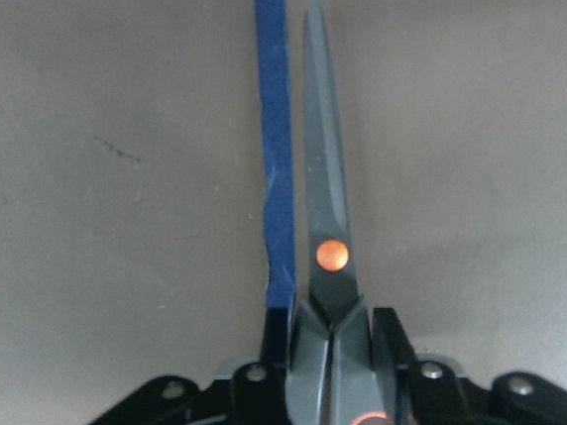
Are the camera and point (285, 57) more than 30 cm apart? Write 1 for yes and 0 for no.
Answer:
0
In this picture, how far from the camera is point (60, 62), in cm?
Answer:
14.8 cm.
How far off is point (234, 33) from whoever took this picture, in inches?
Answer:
5.8 in.
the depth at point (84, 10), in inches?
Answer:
5.7 in.
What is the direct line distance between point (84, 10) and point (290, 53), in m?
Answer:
0.067 m.
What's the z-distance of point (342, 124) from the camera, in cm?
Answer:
15.3 cm.
